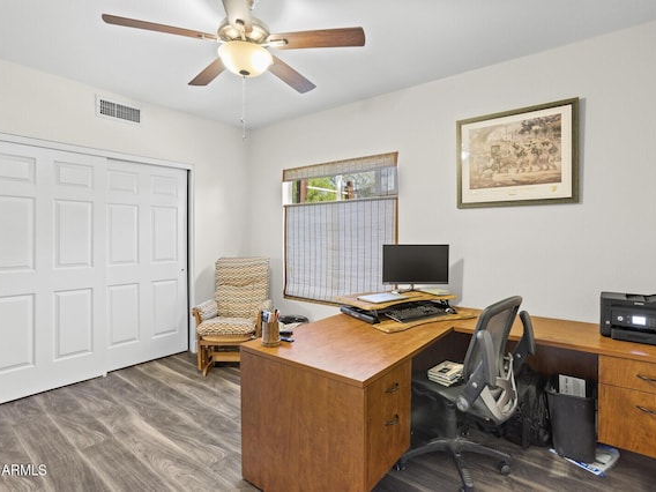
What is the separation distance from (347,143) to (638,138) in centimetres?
226

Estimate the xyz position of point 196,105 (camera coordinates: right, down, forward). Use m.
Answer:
(-1.33, -1.43, 3.67)

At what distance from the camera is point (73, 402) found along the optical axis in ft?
9.40

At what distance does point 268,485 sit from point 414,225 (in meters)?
2.23

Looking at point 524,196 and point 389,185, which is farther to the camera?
point 389,185

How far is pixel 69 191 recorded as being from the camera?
3.15 metres

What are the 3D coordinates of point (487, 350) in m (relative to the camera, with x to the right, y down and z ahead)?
(0.72, 0.47, 1.61)

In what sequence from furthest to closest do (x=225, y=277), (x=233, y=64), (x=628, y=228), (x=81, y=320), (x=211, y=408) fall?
1. (x=225, y=277)
2. (x=81, y=320)
3. (x=211, y=408)
4. (x=628, y=228)
5. (x=233, y=64)

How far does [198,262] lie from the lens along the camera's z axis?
406 centimetres

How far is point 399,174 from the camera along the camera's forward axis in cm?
326

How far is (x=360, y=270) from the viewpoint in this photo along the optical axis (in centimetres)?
353

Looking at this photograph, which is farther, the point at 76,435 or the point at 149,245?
the point at 149,245

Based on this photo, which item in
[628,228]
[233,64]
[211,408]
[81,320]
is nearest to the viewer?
[233,64]

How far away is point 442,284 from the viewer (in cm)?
292

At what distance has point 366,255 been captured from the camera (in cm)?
349

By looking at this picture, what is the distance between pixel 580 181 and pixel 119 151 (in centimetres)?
386

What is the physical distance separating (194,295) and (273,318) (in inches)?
98.2

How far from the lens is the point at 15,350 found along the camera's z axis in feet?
9.55

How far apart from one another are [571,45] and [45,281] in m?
4.41

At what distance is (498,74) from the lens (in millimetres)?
2752

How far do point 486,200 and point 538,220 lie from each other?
0.39m

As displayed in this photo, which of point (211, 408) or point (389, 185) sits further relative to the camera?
point (389, 185)

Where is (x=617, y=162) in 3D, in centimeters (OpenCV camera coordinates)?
(190, -55, 232)
